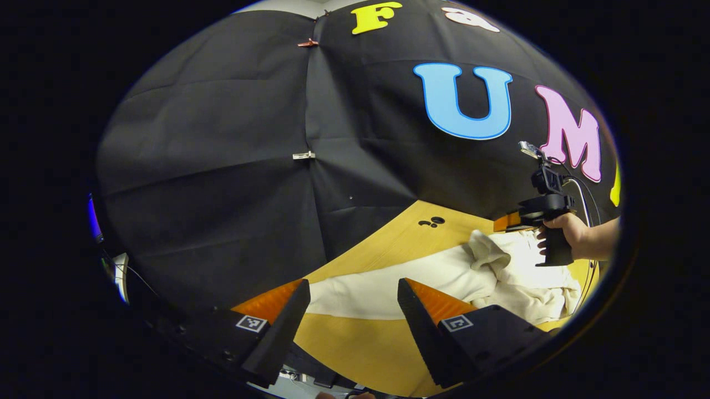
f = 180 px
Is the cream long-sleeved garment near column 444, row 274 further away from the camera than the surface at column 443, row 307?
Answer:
yes
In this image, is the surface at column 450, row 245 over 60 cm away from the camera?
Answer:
no
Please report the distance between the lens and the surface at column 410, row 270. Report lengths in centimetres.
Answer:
From where the picture was taken, the surface at column 410, row 270 is about 38.7 cm away.
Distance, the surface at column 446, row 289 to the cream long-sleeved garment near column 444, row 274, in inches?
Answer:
As the crow flies, the surface at column 446, row 289 to the cream long-sleeved garment near column 444, row 274 is 2.1 in.
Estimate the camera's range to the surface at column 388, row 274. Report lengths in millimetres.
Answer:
The range from the camera to the surface at column 388, row 274 is 380 mm.
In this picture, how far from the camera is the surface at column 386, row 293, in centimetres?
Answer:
The camera sees the surface at column 386, row 293 at a depth of 32.8 cm.
